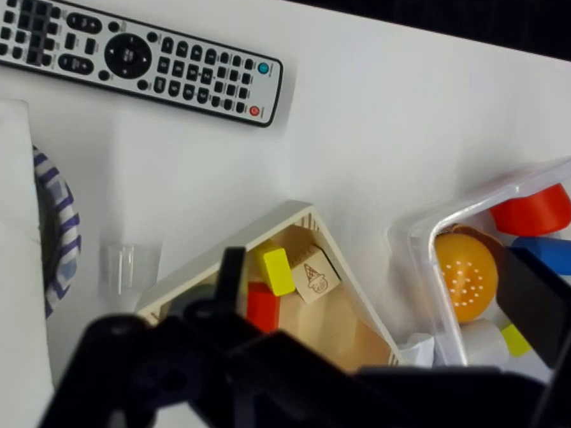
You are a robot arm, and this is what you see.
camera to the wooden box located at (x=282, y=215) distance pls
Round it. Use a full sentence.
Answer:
The depth at the wooden box located at (x=282, y=215) is 0.34 meters.
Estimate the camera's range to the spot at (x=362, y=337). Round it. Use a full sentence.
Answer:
In this image, the depth of the spot at (x=362, y=337) is roughly 0.37 meters.
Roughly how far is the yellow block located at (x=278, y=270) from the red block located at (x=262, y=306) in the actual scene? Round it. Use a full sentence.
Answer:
The yellow block located at (x=278, y=270) and the red block located at (x=262, y=306) sit about 0.04 meters from each other.
